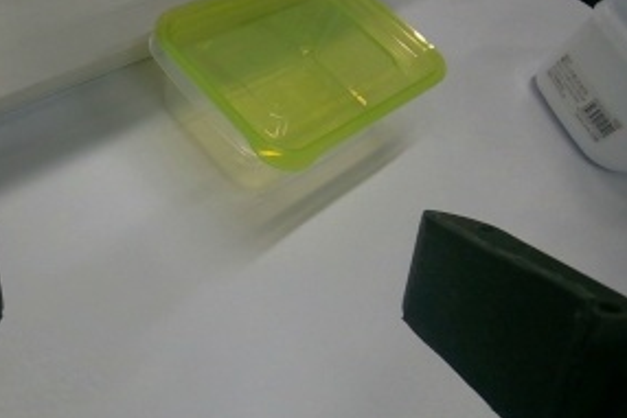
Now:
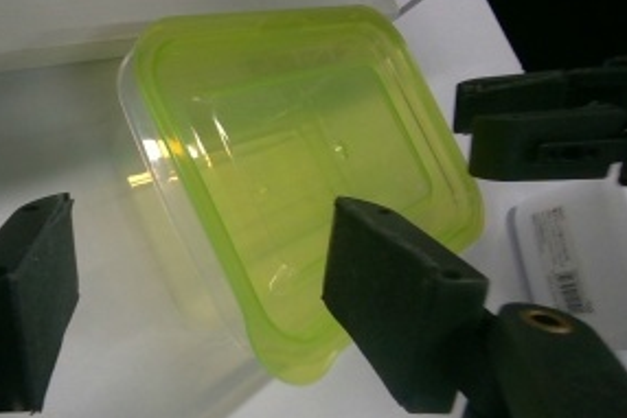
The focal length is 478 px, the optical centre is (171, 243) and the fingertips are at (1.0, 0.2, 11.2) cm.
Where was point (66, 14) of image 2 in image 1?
[120, 36]
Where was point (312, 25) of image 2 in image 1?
out of view
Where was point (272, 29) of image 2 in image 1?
out of view
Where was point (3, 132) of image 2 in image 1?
[99, 109]
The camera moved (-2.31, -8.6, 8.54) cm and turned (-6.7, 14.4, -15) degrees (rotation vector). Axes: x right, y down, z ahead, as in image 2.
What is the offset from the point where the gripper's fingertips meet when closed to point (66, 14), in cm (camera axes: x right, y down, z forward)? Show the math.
Match in image 1: (120, 36)
Lens distortion: small
Without the rotation = (120, 36) rotated by (6.7, -14.4, 15) degrees = (58, -70)
Shift in y = -70 - 14 = -84 px
Pixels from centre = -70 - 243 = -313 px
Depth = (focal length * move down - pixels from centre * move ahead) / shift = (478 * (-8.6) - (-313) * 8.54) / (-84) = (-4110.8 - (-2673.02)) / (-84) = -1437.78 / (-84) = 17.1 cm
Right of the camera = (x - centre x) * depth / focal length = (66 - 171) * 17.1 / 478 = -3.8 cm
Down from the camera = (y - centre y) * depth / focal length = (14 - 243) * 17.1 / 478 = -8.2 cm
From the fingertips = (right, down, depth) - fingertips = (-3.8, -8.2, 17.1) - (1.0, 0.2, 11.2) = (-4.8, -8.4, 5.9) cm
Is that point where the fingertips would close? no
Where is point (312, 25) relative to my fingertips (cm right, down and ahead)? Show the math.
Match in image 1: out of view, so can't triangulate
Estimated depth ≈ 17.8 cm
Right of the camera = (x - centre x) * depth / focal length = (312 - 171) * 17.8 / 478 = 5.3 cm
Down from the camera = (y - centre y) * depth / focal length = (25 - 243) * 17.8 / 478 = -8.1 cm
From the fingertips = (right, down, depth) - fingertips = (5.3, -8.1, 17.8) - (1.0, 0.2, 11.2) = (4.3, -8.3, 6.6) cm
Is that point where the fingertips would close? no
